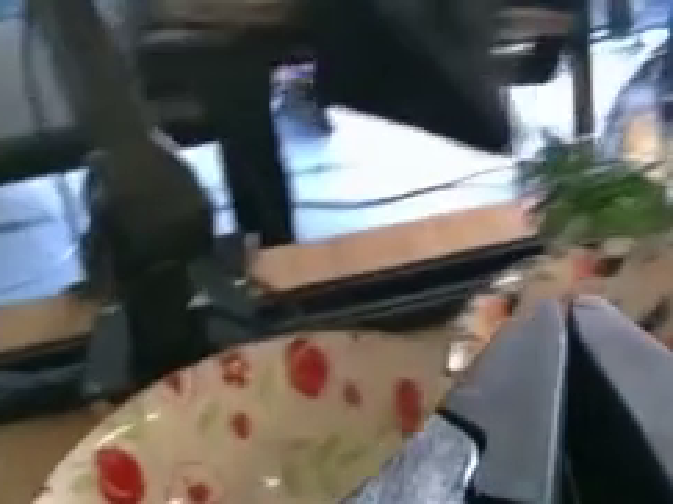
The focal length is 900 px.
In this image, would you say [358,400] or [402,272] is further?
[402,272]

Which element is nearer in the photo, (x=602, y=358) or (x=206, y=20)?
(x=602, y=358)

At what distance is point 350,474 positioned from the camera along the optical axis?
0.941ft

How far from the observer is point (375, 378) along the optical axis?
0.286 m

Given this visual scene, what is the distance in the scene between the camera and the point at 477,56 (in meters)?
0.290

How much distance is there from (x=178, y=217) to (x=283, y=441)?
39.1cm

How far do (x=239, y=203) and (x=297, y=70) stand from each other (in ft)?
2.798

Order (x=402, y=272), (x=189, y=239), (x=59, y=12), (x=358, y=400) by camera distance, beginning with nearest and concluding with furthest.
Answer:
(x=358, y=400) → (x=59, y=12) → (x=189, y=239) → (x=402, y=272)

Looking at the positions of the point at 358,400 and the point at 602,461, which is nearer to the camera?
the point at 602,461

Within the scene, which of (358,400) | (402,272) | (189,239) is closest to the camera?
(358,400)

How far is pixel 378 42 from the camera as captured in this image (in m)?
0.289

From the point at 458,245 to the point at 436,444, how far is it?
756 mm

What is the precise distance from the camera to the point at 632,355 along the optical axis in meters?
0.084

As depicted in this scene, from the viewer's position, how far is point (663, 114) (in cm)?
226.2

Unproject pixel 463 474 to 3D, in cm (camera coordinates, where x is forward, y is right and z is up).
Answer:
(6.5, 0.9, -1.6)

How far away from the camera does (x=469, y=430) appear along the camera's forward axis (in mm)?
71

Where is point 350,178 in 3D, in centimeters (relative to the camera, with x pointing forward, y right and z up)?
(314.0, 5.8, 25.7)

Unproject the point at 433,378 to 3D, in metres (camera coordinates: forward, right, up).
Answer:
(0.268, 0.029, -0.037)

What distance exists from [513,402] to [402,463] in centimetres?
1.3

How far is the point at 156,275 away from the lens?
2.269 ft

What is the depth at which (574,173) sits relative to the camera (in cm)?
64.2

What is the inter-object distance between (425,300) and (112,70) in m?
0.301
